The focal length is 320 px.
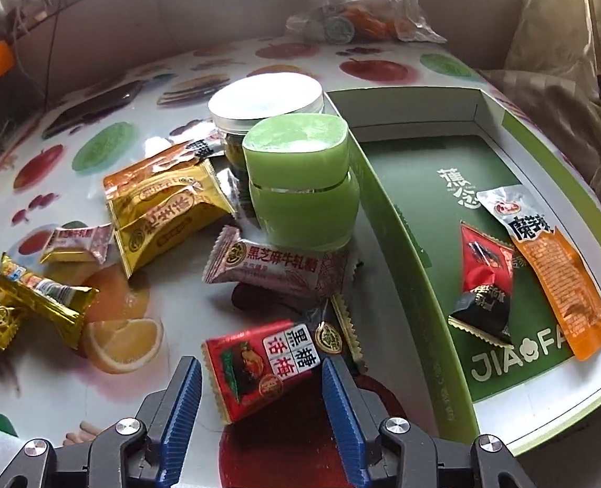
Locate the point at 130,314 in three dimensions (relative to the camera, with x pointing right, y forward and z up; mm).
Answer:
(-95, 159, -38)

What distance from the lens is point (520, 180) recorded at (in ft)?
0.661

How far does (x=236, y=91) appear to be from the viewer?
18.9 cm

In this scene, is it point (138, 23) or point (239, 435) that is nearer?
point (239, 435)

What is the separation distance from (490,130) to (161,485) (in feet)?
1.021

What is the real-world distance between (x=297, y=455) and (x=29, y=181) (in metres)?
0.404

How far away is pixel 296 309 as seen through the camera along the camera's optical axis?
0.154 meters

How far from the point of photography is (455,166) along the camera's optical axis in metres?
0.213

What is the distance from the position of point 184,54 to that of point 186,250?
484 mm

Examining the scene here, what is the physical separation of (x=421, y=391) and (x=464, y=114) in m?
0.236

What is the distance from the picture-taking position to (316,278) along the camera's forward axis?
14.8cm

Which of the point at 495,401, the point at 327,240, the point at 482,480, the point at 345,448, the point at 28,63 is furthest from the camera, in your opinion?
the point at 28,63

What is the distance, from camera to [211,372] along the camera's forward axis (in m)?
0.114

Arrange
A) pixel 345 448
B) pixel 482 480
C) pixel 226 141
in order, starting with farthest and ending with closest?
pixel 226 141, pixel 345 448, pixel 482 480

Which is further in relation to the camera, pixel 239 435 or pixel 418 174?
pixel 418 174

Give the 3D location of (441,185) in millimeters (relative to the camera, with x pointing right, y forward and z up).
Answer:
(95, 200, 40)

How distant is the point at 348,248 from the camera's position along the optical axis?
0.173 meters

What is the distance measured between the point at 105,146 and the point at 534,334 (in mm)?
396

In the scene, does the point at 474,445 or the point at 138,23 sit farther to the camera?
the point at 138,23

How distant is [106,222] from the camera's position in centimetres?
21.2

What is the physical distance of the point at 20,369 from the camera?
0.452 ft

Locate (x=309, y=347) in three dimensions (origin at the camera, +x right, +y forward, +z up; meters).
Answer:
(0.004, 0.124, -0.041)

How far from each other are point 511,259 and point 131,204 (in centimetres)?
23.1
